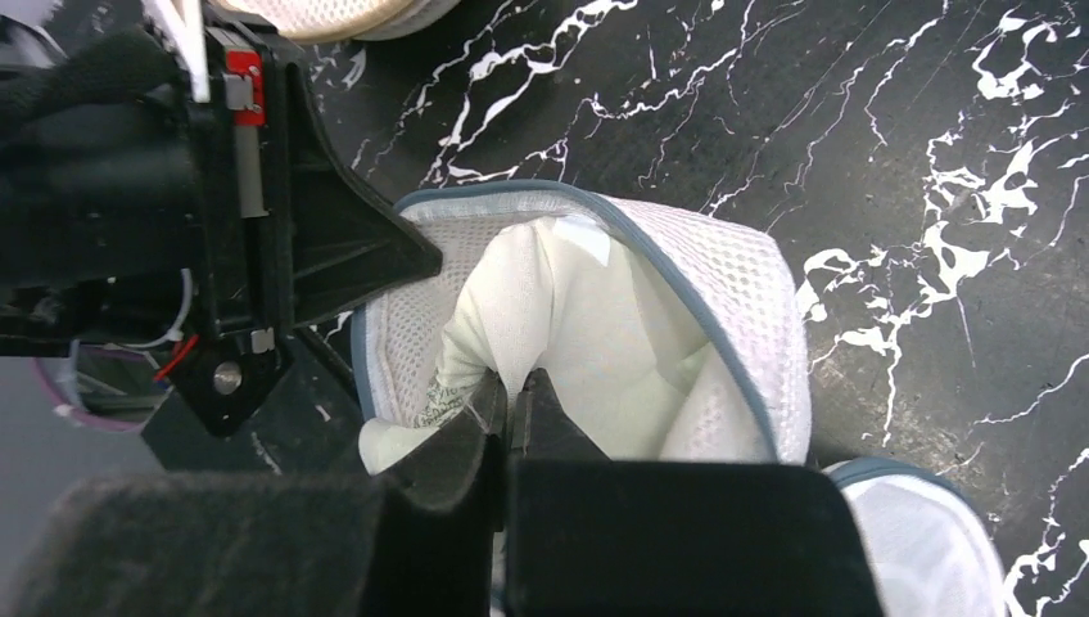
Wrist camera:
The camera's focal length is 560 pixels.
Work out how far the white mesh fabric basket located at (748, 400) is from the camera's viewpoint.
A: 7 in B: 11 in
A

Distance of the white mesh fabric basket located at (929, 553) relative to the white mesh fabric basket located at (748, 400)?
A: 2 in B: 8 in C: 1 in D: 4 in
D

